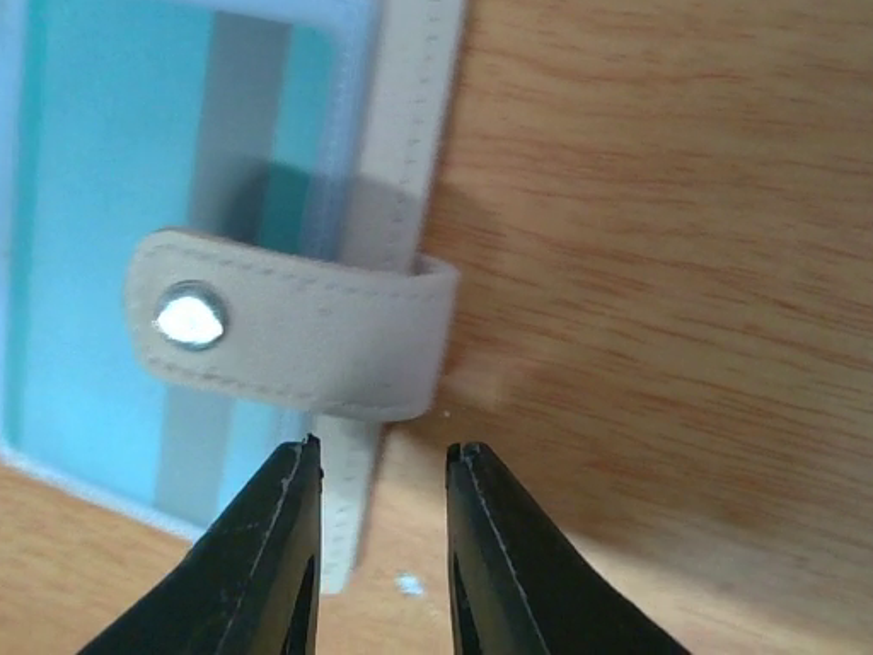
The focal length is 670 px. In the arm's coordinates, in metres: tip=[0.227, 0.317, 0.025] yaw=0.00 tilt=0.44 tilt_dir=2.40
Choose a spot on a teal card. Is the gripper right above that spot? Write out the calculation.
Teal card: at (94, 195)
Spot straight below the gripper: (414, 433)
Offset right in the image ≈ -0.052 m
Offset up in the image ≈ 0.039 m
Image right, in the arm's axes = (cos(yaw), sin(yaw)) = (cos(0.00), sin(0.00)) = (1.000, 0.000)
Image up, in the arm's axes = (-sin(yaw), cos(yaw)) = (0.000, 1.000)
Move = offset right * image right + offset up * image up = -0.052 * (1.000, 0.000) + 0.039 * (0.000, 1.000) = (-0.052, 0.039) m
New position = tip + move = (0.227, 0.317) + (-0.052, 0.039) = (0.175, 0.356) m
Length of the move = sqrt((-0.052)^2 + 0.039^2) = 0.065 m
Lined up (within 0.02 m)? 0.065 >= 0.02, so no
